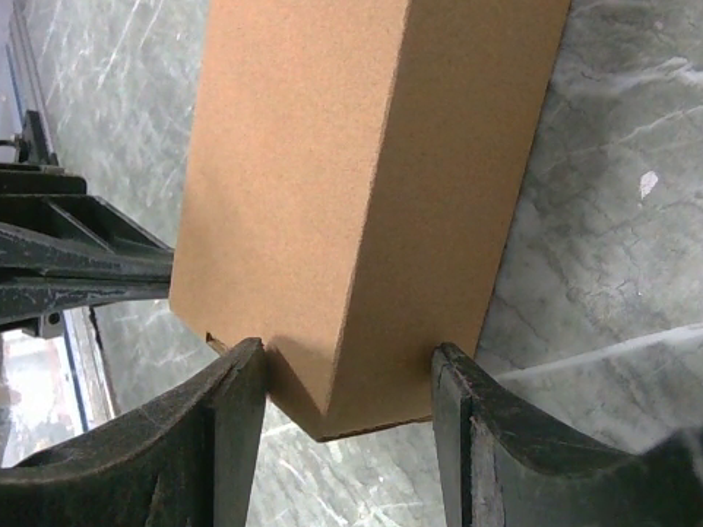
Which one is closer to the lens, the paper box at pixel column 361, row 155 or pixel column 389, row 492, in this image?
The paper box at pixel column 361, row 155

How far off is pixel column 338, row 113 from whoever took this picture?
13 cm

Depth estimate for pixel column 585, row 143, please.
14 cm

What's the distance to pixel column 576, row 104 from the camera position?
14 cm

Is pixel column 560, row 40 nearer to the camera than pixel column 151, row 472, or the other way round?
Pixel column 151, row 472

